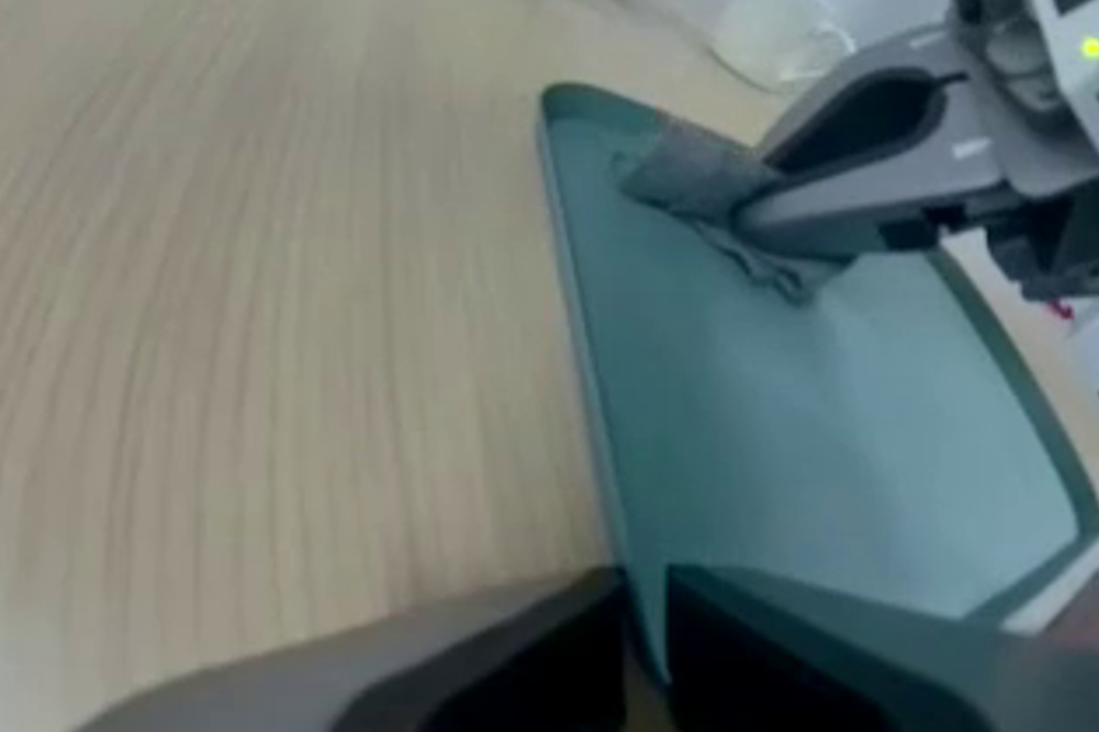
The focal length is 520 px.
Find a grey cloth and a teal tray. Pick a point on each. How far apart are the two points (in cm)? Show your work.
Grey cloth: at (687, 173), depth ≈ 20.0 cm
Teal tray: at (866, 439), depth ≈ 19.3 cm
Offset in the image plane ≈ 12.6 cm
Depth offset = 20.0 - 19.3 = 0.7 cm
Total distance = √(offset in the image plane² + depth offset²) = √(12.6² + 0.7²) = 12.6 cm
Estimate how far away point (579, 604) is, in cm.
9.3
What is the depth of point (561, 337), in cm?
15.1
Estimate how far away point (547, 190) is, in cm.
18.8
